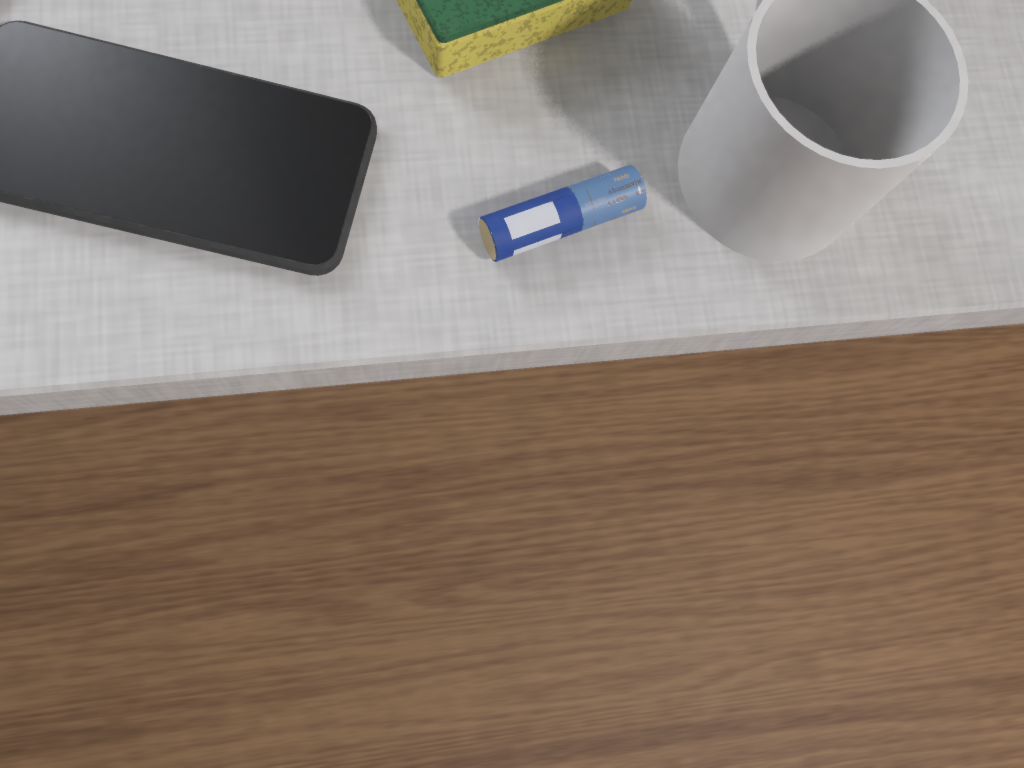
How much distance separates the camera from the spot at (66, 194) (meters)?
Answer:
0.332 m
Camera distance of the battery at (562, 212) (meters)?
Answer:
0.342 m
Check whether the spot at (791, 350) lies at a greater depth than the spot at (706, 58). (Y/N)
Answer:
Y
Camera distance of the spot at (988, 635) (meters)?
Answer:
1.276 m
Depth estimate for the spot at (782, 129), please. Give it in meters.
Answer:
0.292 m
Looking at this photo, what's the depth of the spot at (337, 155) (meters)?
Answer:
0.348 m
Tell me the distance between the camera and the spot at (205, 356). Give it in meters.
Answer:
0.331 m
